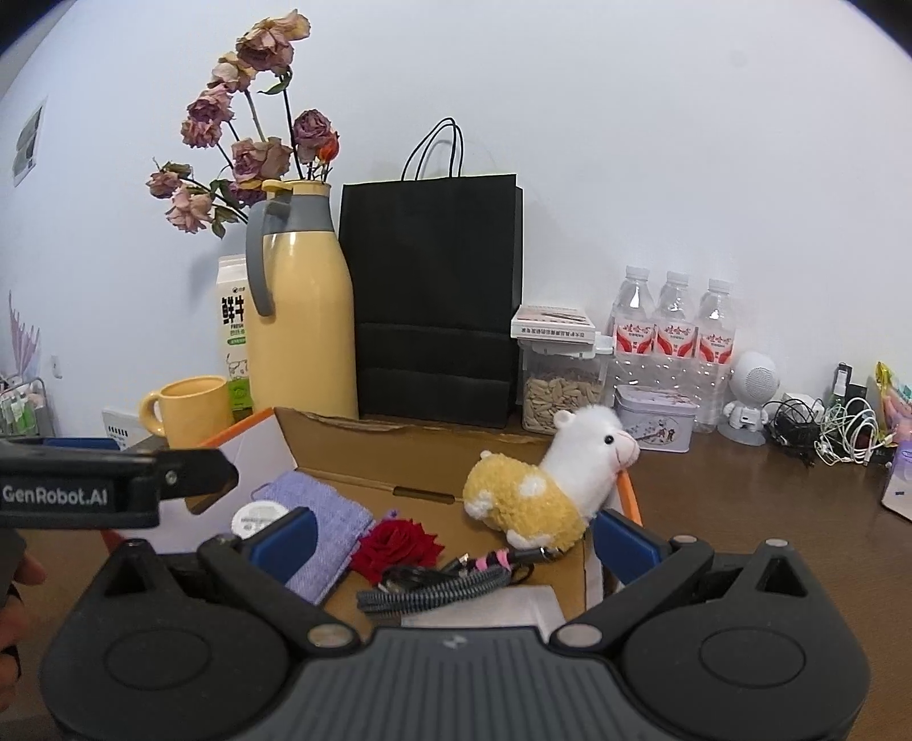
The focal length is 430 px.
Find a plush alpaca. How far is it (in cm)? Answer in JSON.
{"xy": [546, 503], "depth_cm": 27.6}
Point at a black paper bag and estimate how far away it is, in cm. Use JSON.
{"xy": [432, 251], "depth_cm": 52.1}
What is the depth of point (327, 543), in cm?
27.5
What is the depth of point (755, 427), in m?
0.529
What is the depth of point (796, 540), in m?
0.298
